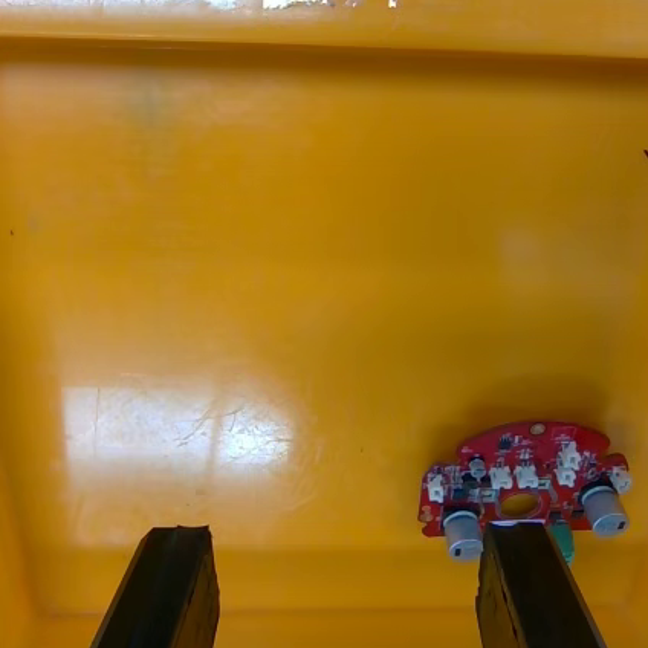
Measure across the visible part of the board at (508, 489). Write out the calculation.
True size: about 9.3 cm
Edges: (420, 505), (629, 468)
Size in the image = sqrt((629 - 420)^2 + (505 - 468)^2) = 212 px
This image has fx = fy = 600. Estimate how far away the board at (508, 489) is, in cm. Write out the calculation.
Depth = focal length * true size / size in the image = 600 * 9.3 / 212 = 26.3 cm
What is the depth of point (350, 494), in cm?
27.2
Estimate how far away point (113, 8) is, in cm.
13.8
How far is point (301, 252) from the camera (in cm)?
22.8
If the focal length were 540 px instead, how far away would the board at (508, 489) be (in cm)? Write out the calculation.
Depth = focal length * true size / size in the image = 540 * 9.3 / 212 = 23.7 cm
